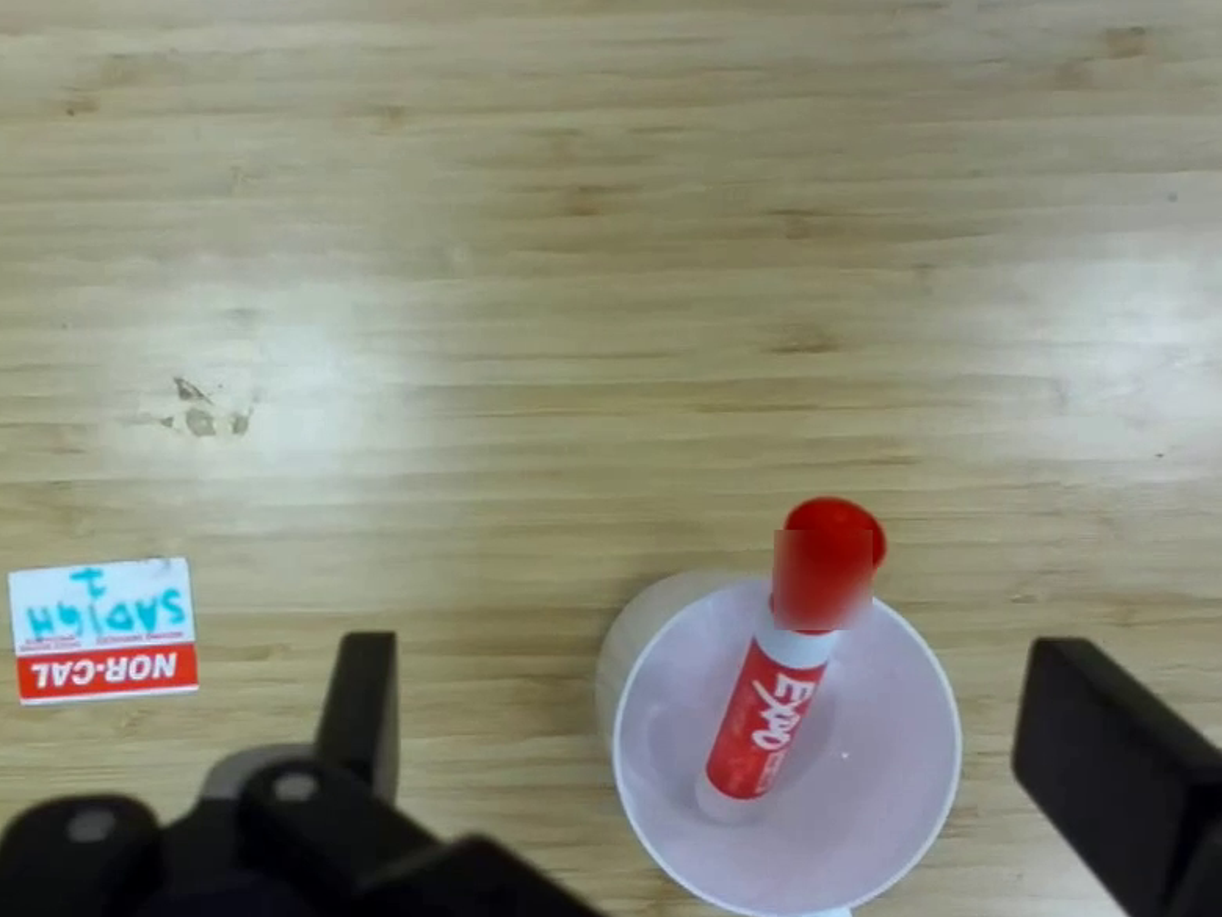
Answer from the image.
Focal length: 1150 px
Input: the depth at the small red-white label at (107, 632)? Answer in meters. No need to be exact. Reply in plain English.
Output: The small red-white label at (107, 632) is at a depth of 0.33 meters.
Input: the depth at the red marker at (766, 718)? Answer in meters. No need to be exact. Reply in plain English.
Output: The red marker at (766, 718) is at a depth of 0.25 meters.
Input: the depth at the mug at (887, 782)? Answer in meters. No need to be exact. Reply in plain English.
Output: The mug at (887, 782) is at a depth of 0.26 meters.
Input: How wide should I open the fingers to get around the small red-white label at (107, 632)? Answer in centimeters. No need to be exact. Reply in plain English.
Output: The span of the small red-white label at (107, 632) from edge to edge is 5 centimeters.
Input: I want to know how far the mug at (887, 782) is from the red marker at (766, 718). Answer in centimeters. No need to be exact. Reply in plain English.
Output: The Euclidean distance from the mug at (887, 782) to the red marker at (766, 718) measures 4 centimeters.
